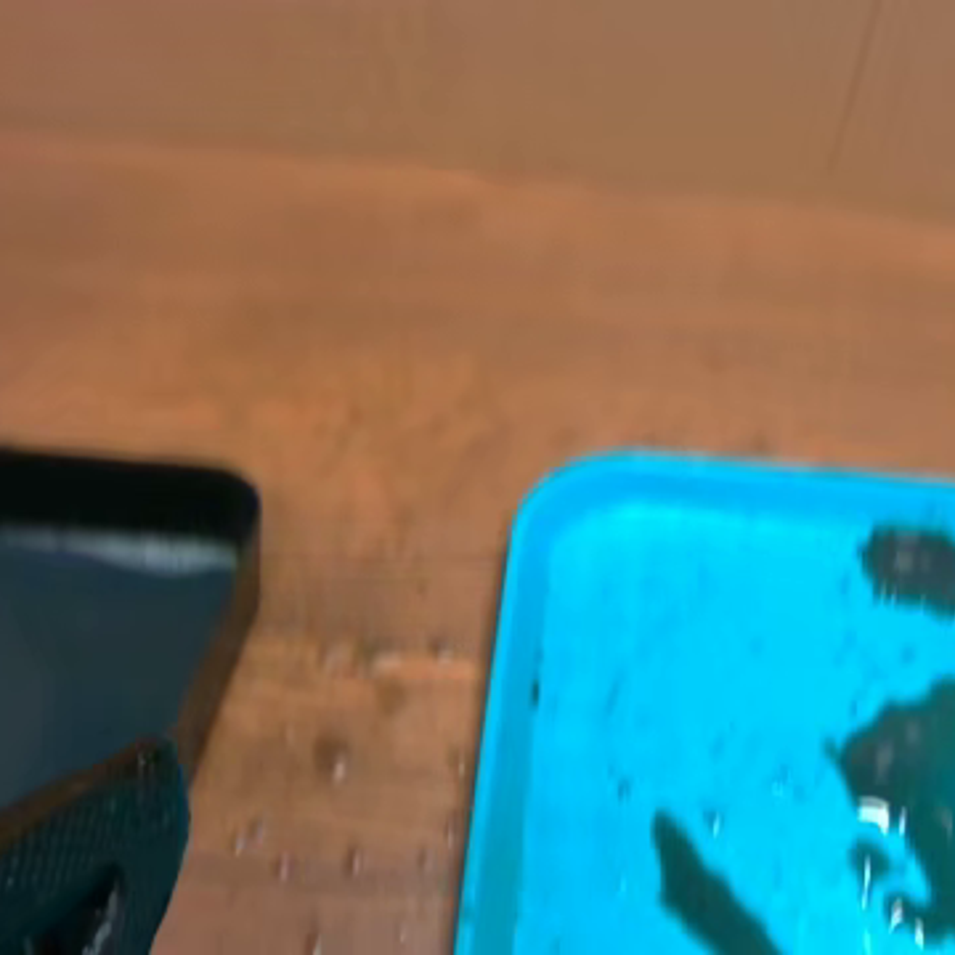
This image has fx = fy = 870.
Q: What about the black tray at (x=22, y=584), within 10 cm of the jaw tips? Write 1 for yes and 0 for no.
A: 0
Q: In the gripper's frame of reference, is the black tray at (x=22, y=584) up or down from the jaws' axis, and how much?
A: 8.3 cm down
